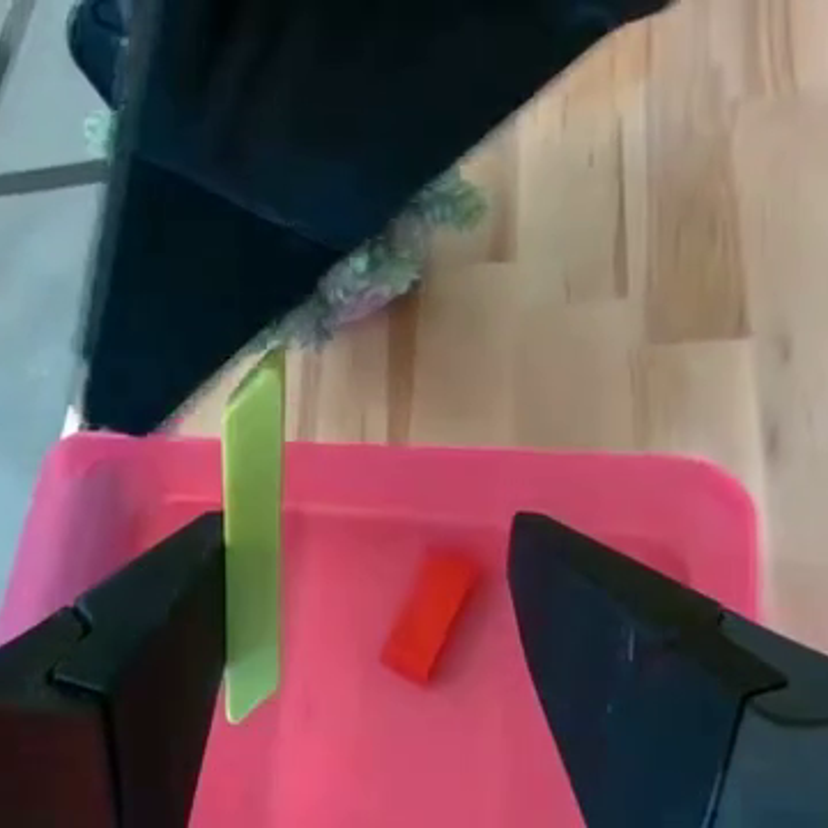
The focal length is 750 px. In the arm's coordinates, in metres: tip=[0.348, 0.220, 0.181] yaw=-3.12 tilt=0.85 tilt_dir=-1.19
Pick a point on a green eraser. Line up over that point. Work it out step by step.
Green eraser: pixel (258, 399)
Spot straight below the gripper: (542, 677)
Gap right in the image ≈ -0.008 m
Gap up in the image ≈ 0.013 m
Image right, in the arm's axes = (cos(yaw), sin(yaw)) = (cos(-3.12), sin(-3.12)) = (-1.000, -0.022)
Image up, in the arm's axes = (-sin(yaw), cos(yaw)) = (0.022, -1.000)
Move = gap right × image right + gap up × image up = -0.008 × (-1.000, -0.022) + 0.013 × (0.022, -1.000) = (0.008, -0.013) m
Target = tip + move = (0.348, 0.220) + (0.008, -0.013) = (0.356, 0.207) m
Length of the move = √(0.008² + (-0.013)²) = 0.015 m
Lined up already (within 0.02 m)? 0.015 < 0.02, so yes
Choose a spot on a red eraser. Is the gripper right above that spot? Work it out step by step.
Red eraser: pixel (447, 573)
Spot straight below the gripper: (542, 677)
Gap right in the image ≈ -0.030 m
Gap up in the image ≈ 0.039 m
Image right, in the arm's axes = (cos(yaw), sin(yaw)) = (cos(-3.12), sin(-3.12)) = (-1.000, -0.022)
Image up, in the arm's axes = (-sin(yaw), cos(yaw)) = (0.022, -1.000)
Move = gap right × image right + gap up × image up = -0.030 × (-1.000, -0.022) + 0.039 × (0.022, -1.000) = (0.031, -0.038) m
Target = tip + move = (0.348, 0.220) + (0.031, -0.038) = (0.379, 0.182) m
Length of the move = √(0.031² + (-0.038)²) = 0.049 m
Lined up (within 0.02 m)? 0.049 ≥ 0.02, so no
